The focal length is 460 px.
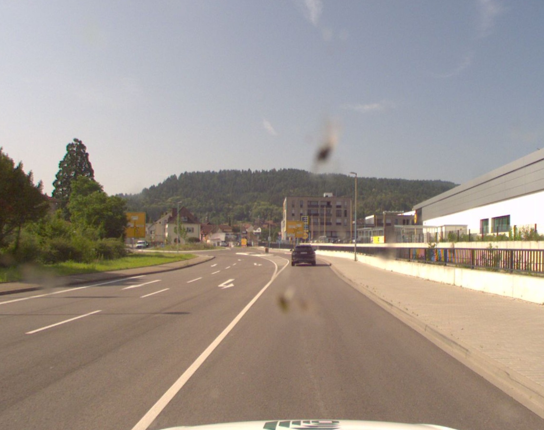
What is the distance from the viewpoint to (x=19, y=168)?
22.7m

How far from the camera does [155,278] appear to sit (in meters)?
23.9

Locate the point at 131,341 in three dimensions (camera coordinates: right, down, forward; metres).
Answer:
(-2.33, 2.10, 7.78)

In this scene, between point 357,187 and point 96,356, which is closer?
point 96,356

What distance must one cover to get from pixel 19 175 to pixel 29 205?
180cm

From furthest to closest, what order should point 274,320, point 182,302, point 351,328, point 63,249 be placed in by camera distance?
1. point 63,249
2. point 182,302
3. point 274,320
4. point 351,328

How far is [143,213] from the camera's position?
67.3 metres

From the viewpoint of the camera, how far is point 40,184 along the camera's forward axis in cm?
2403

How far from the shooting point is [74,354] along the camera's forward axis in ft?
22.5

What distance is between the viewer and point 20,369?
605 cm

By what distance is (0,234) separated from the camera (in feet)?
76.7

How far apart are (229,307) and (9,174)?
14.3 m

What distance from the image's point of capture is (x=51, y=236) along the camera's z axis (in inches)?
1347

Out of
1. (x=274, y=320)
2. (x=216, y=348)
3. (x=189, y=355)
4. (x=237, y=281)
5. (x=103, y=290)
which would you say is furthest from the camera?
(x=237, y=281)

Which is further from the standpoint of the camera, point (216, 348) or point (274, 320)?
point (274, 320)

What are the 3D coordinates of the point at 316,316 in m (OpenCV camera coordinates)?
(0.99, 2.20, 9.96)

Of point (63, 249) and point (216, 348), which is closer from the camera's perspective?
point (216, 348)

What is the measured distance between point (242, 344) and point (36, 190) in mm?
20327

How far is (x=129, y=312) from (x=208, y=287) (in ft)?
22.3

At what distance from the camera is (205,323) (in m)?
9.39

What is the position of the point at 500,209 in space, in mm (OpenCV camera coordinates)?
(21357, -489, 42411)

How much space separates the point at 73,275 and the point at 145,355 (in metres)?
18.7

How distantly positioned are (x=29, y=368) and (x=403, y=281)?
14.3m
